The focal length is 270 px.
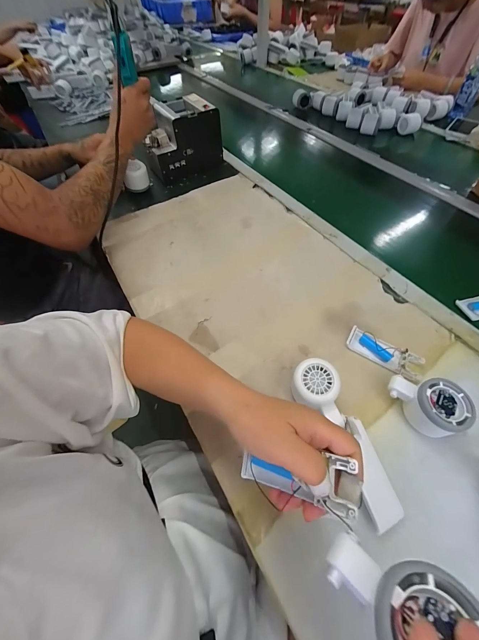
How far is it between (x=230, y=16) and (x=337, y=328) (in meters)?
2.53

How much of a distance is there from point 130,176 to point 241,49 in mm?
1430

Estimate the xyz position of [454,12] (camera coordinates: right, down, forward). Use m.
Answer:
(0.840, -1.206, 0.898)

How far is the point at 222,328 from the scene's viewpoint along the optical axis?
45.0 centimetres

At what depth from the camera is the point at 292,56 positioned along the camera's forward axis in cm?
122.0

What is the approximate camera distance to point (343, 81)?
3.668 ft

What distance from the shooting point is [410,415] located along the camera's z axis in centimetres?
34.8

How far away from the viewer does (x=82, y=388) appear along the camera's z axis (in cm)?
26.0

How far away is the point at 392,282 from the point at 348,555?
43.0cm

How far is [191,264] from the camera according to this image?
0.53 metres

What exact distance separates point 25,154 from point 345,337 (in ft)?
2.94

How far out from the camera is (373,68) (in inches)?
41.54

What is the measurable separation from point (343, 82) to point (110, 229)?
1305 millimetres

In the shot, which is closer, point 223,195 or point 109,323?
point 109,323

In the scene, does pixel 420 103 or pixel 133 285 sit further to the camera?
pixel 420 103

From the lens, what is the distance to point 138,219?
1.993 ft

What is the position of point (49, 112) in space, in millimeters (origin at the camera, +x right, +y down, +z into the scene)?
(-725, -794, 949)

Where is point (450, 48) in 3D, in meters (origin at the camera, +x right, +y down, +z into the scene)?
(0.847, -1.090, 0.938)

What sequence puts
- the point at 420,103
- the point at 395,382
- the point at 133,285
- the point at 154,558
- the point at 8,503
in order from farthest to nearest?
the point at 420,103 > the point at 133,285 > the point at 395,382 > the point at 154,558 > the point at 8,503

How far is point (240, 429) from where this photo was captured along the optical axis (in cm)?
22.5

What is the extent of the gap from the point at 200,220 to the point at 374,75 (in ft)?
3.76

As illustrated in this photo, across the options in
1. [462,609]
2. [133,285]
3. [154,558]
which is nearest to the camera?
[462,609]

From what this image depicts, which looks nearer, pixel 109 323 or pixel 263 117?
pixel 109 323
